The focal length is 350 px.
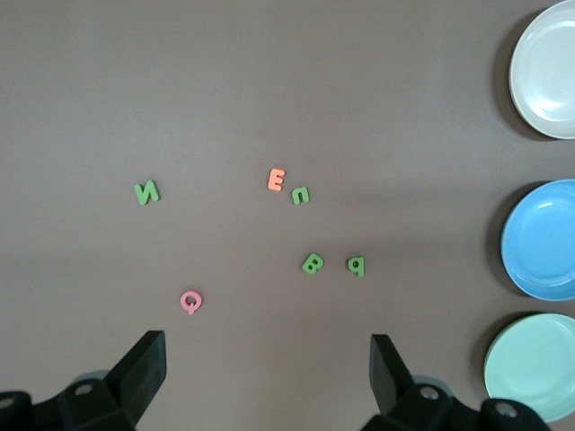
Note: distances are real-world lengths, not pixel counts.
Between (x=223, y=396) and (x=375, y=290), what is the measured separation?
314 mm

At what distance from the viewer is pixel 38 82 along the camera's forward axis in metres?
0.505

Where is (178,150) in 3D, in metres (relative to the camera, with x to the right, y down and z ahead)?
(-0.170, -0.105, 0.528)

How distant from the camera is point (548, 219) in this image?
56.1 centimetres

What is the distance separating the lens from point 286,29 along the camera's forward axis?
51.0cm

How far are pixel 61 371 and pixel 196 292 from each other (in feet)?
0.865

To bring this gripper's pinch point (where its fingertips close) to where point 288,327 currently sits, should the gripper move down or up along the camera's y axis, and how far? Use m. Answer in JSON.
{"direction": "down", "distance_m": 0.117}

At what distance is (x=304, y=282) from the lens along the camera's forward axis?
1.857 ft

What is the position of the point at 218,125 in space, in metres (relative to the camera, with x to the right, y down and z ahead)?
(-0.108, -0.142, 0.525)

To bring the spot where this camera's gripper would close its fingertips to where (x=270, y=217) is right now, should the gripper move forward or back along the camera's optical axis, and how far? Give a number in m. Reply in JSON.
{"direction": "forward", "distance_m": 0.384}

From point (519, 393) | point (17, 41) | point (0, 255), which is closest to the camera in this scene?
point (17, 41)

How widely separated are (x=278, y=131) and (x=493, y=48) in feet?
1.157

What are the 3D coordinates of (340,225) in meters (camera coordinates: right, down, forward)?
(0.079, 0.010, 0.555)

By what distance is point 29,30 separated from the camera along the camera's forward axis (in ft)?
1.624

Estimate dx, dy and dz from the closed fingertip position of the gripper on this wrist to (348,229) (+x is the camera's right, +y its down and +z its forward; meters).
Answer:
(0.103, -0.046, 0.392)

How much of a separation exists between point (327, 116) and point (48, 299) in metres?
0.527

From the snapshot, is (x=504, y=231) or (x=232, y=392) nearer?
(x=504, y=231)

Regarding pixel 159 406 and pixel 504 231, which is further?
pixel 159 406

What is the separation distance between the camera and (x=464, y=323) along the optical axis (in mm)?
589

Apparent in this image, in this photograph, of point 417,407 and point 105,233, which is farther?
point 105,233

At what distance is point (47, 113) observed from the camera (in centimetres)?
51.2

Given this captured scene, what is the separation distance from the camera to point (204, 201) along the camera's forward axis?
1.775 ft

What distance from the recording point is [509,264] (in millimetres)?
559

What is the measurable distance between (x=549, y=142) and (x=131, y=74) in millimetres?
655

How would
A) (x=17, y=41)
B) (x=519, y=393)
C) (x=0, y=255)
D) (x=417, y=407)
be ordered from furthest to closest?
(x=519, y=393) > (x=0, y=255) > (x=17, y=41) > (x=417, y=407)

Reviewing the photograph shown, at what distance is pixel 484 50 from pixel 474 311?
0.418m

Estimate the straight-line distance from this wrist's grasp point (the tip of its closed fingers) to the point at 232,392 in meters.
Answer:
0.492
